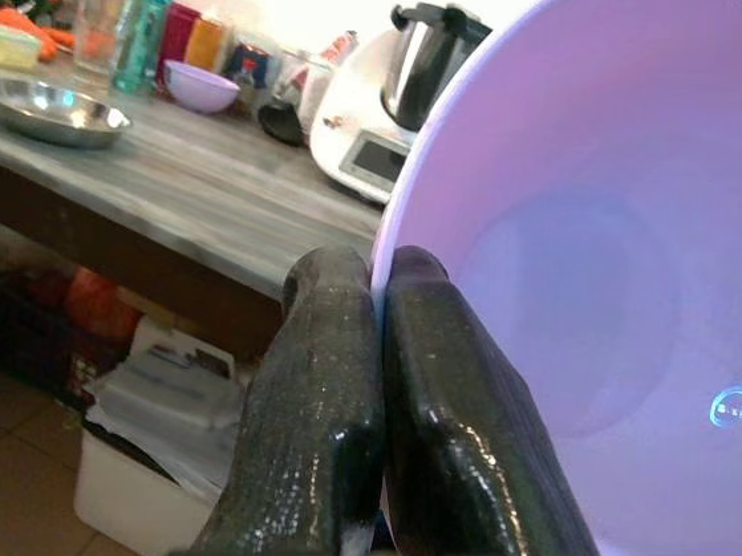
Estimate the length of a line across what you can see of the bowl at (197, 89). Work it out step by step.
True size ~ 12.3 cm
Opposite edges: (165, 79), (233, 101)
Size in the image = sqrt((233 - 165)**2 + (101 - 79)**2) = 71 px
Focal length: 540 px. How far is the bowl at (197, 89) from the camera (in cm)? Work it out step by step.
Depth = focal length * true size / size in the image = 540 * 12.3 / 71 = 93.5 cm
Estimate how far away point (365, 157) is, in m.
0.796
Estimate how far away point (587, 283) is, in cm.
13.2
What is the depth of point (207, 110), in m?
0.948
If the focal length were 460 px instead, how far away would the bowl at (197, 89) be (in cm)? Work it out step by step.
Depth = focal length * true size / size in the image = 460 * 12.3 / 71 = 79.7 cm
